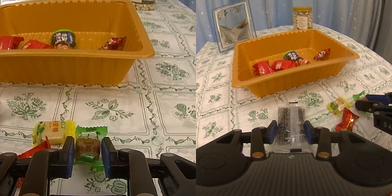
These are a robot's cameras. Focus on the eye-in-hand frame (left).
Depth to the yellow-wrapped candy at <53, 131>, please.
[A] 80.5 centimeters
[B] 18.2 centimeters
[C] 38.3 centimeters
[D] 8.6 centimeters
B
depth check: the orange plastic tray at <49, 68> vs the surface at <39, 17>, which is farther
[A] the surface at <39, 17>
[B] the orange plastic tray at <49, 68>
A
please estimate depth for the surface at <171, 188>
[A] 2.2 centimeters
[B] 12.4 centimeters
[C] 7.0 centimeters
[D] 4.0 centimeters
C
